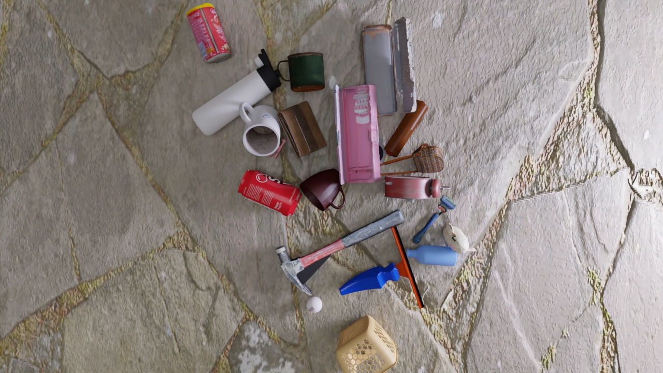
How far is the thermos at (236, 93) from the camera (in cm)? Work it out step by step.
Opposite edges: (201, 132), (272, 66)
True span parallel to the image plane ≈ 23.0 cm
Apparent span = √((272 − 201)² + (132 − 66)²) = 97 px
Focal length ≈ 480 px
Distance from the camera = focal length × true span ÷ apparent span = 480 × 23.0 ÷ 97 = 113.8 cm
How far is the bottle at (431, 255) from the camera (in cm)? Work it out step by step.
Opposite edges: (406, 253), (457, 257)
True span parallel to the image plane ≈ 12.6 cm
Apparent span = √((457 − 406)² + (257 − 253)²) = 51 px
Distance from the camera = focal length × true span ÷ apparent span = 480 × 12.6 ÷ 51 = 118.6 cm
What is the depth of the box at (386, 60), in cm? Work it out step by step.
Opposite edges: (384, 24), (392, 114)
True span parallel to the image plane ≈ 21.2 cm
Apparent span = √((392 − 384)² + (114 − 24)²) = 90 px
Distance from the camera = focal length × true span ÷ apparent span = 480 × 21.2 ÷ 90 = 113.1 cm
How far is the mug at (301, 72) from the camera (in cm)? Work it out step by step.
Opposite edges: (277, 70), (324, 70)
True span parallel to the image plane ≈ 11.0 cm
Apparent span = 324 − 277 = 47 px
Distance from the camera = focal length × true span ÷ apparent span = 480 × 11.0 ÷ 47 = 112.3 cm
